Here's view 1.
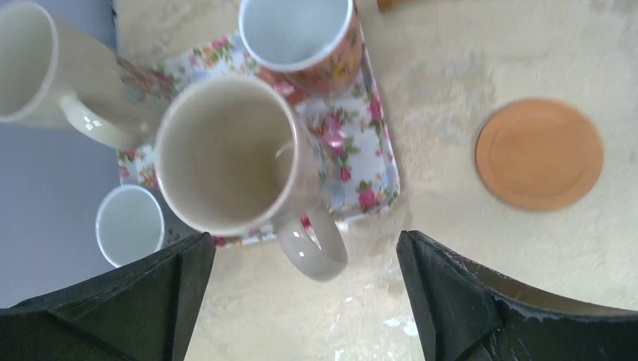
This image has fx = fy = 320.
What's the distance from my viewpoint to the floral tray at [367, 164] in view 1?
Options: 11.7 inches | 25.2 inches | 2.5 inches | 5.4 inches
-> 11.7 inches
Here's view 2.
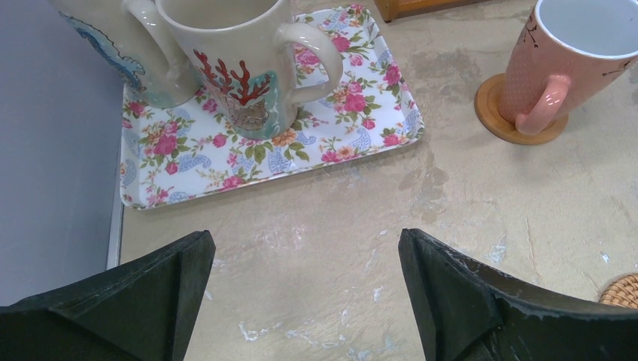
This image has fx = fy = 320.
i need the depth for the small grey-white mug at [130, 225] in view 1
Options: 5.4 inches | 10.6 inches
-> 10.6 inches
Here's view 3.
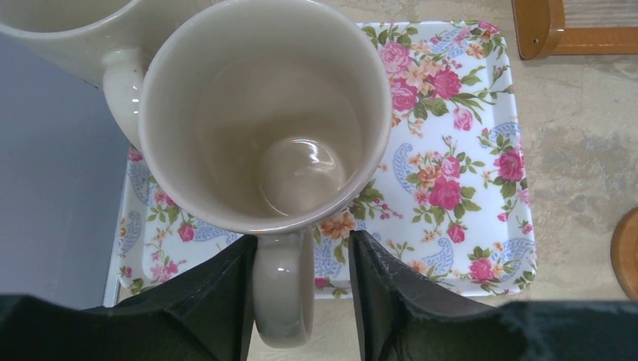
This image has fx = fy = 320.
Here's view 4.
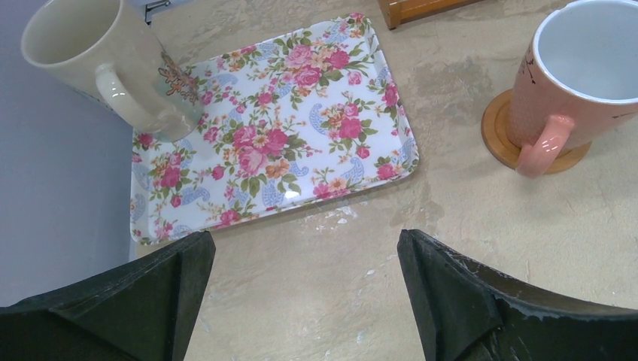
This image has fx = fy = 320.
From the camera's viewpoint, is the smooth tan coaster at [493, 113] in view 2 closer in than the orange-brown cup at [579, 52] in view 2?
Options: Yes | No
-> No
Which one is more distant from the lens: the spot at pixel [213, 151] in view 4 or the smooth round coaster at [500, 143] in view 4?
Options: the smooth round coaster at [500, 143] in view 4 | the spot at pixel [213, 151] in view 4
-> the spot at pixel [213, 151] in view 4
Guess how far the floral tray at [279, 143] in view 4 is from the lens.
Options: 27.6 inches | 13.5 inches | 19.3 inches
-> 13.5 inches
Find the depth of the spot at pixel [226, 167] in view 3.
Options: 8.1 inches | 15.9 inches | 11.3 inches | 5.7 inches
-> 5.7 inches
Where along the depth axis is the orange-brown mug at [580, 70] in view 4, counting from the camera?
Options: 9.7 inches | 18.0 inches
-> 9.7 inches
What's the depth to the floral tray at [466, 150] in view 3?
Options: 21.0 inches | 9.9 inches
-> 9.9 inches
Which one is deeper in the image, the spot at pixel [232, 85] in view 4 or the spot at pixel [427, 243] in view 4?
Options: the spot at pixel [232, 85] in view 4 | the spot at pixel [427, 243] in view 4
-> the spot at pixel [232, 85] in view 4
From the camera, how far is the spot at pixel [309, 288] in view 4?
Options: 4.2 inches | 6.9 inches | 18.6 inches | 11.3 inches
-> 11.3 inches
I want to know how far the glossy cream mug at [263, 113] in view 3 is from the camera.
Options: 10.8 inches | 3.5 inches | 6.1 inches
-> 6.1 inches
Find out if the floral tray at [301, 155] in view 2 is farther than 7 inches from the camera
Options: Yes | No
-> Yes
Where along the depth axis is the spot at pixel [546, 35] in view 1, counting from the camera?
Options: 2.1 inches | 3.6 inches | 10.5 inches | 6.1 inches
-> 10.5 inches
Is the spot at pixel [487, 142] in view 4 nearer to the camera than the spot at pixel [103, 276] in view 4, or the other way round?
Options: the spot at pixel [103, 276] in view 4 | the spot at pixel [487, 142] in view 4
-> the spot at pixel [103, 276] in view 4
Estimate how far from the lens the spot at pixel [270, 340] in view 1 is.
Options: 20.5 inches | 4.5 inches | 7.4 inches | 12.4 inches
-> 12.4 inches
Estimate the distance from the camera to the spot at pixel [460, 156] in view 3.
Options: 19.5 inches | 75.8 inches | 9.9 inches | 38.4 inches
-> 9.9 inches
